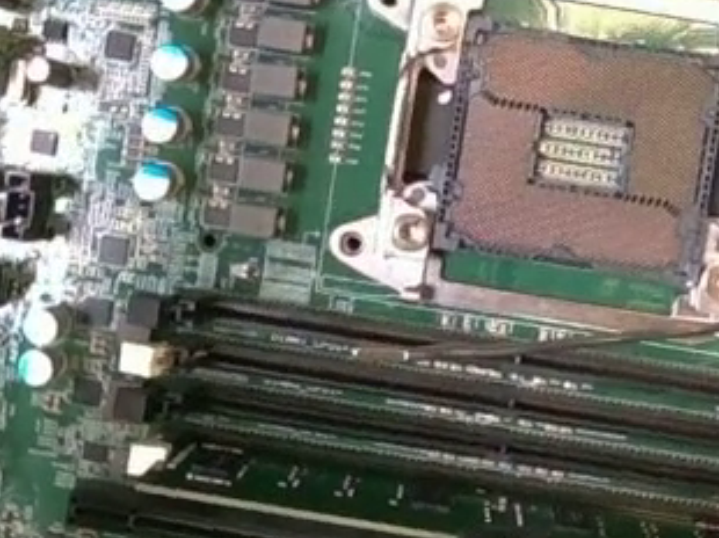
> Is the empty CPU socket more than 3 inches wide, edge to edge?
no
> How far does the camera sit from the empty CPU socket in inches? Leave out the unit.
8.1
